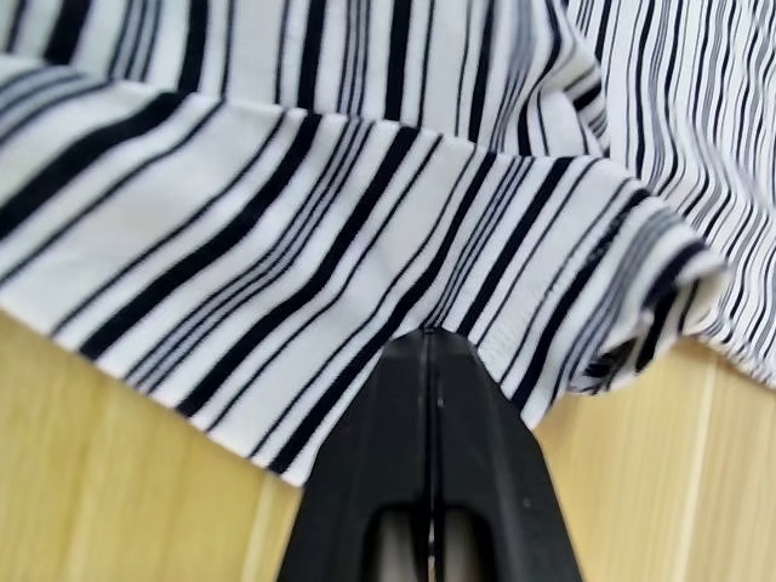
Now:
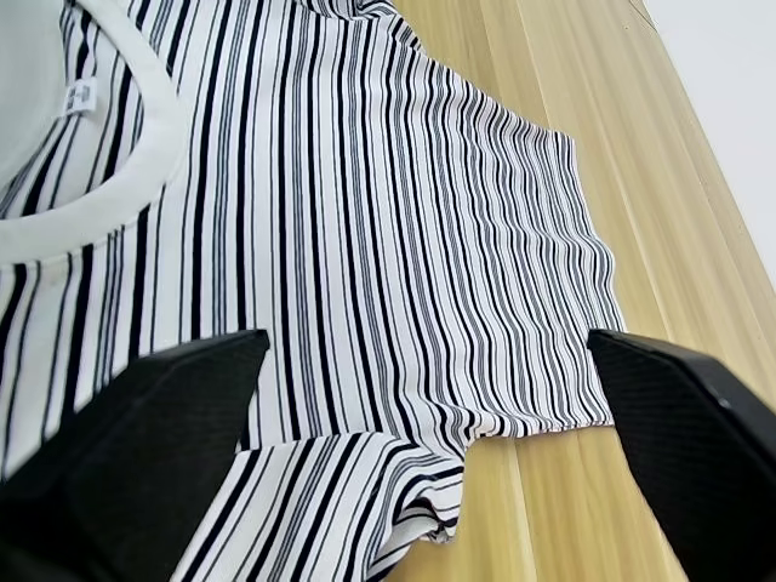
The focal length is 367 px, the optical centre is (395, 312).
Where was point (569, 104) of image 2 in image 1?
out of view
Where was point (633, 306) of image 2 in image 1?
out of view
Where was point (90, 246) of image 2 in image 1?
out of view
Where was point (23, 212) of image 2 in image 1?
out of view
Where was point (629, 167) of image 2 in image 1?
out of view
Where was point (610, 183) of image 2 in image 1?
out of view
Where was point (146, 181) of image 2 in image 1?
out of view
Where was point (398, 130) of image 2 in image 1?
out of view
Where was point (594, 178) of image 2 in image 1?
out of view
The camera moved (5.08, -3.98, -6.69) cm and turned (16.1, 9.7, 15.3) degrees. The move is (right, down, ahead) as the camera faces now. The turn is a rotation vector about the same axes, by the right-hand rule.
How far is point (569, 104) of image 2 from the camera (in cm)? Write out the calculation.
Match in image 1: out of view, so can't triangulate
Estimated depth ≈ 48.3 cm
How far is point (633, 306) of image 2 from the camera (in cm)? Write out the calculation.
Match in image 1: out of view, so can't triangulate
Estimated depth ≈ 39.5 cm
